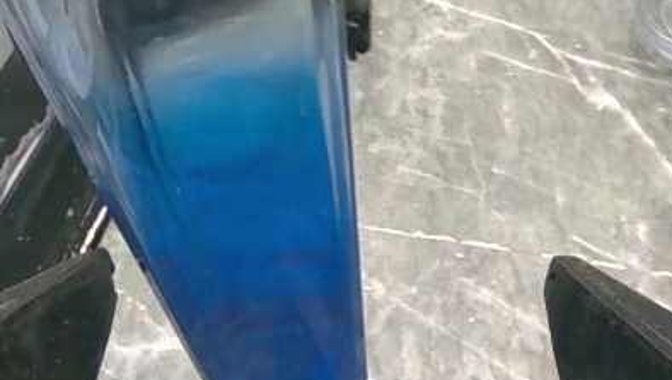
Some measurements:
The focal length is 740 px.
Prompt: Do you think the point at 256,310 or the point at 162,181 is closer to the camera?
Response: point at 162,181

Prompt: From the camera, how far is the point at 417,75? [cm] Roughly is fine. Just the number.
Response: 46

Prompt: Checking: how far is the point at 619,92 from the point at 568,283? [cm] Roughly is fine. Just the number.
Response: 34

Prompt: Estimate how far the point at 162,181 lies from the point at 256,310 in the physical scene. [cm] Roughly is fine. Just the number.
Response: 6

Prompt: Which one is closer up, the point at 619,92 or the point at 70,356?
Response: point at 70,356

Prompt: Which object, the point at 568,283 or the point at 521,21, has more distance to the camera?
Response: point at 521,21

Prompt: Taking depth into account, what's the distance between the point at 417,75 and the point at 521,21? [cm] Roughly is fine. Just the number.
Response: 8

